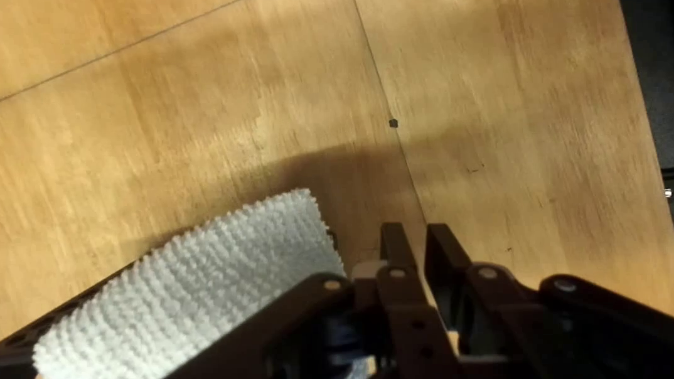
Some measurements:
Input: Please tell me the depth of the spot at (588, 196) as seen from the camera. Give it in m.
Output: approximately 0.285 meters
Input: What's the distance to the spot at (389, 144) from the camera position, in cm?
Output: approximately 28.7 centimeters
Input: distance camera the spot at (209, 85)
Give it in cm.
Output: approximately 28.9 centimeters
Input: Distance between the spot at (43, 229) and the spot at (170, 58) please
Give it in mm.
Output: approximately 145 millimeters
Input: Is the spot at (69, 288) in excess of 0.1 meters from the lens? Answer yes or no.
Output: yes
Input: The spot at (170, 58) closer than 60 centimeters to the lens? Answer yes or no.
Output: yes
